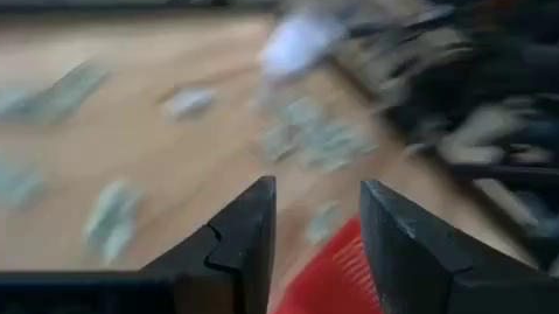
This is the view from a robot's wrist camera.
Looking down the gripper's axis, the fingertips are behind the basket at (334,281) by 186 millimeters.
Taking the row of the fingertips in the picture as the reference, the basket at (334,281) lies below it.
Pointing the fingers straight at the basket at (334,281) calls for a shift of 31 millimeters to the right and 194 millimeters down.
